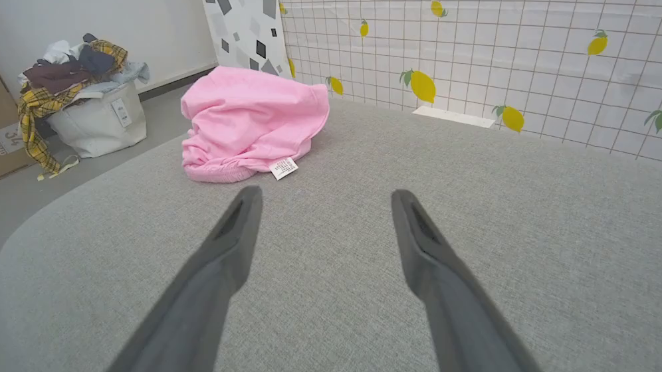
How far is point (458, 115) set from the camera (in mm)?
928

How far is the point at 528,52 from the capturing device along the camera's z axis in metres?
0.751

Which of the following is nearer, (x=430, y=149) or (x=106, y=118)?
(x=430, y=149)

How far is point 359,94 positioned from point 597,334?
101.6cm

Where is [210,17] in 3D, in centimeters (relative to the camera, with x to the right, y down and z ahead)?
(-54.8, -76.9, 142.9)

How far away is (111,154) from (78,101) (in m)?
0.247

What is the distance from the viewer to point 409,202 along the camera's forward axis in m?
0.103

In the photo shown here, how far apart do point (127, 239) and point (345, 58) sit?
0.942 metres

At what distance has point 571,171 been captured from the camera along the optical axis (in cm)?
32.0

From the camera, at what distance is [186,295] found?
0.225ft

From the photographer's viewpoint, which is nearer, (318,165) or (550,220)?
(550,220)

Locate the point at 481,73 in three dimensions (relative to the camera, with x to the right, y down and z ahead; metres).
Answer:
(0.386, -0.289, 0.843)

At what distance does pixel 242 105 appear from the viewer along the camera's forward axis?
0.338 metres

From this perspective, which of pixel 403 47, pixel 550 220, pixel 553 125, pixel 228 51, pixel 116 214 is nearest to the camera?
pixel 550 220

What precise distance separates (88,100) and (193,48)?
849 millimetres

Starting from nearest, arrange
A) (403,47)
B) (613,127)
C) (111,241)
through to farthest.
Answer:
(111,241) → (613,127) → (403,47)

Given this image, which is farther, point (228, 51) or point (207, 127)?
point (228, 51)

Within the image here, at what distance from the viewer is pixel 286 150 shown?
362mm

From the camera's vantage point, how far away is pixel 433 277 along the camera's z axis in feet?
0.268

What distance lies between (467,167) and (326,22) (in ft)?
2.956

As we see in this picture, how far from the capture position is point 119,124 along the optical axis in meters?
1.263

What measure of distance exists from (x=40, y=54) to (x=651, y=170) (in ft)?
6.585

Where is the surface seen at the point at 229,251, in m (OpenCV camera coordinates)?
(-0.025, 0.016, 0.082)
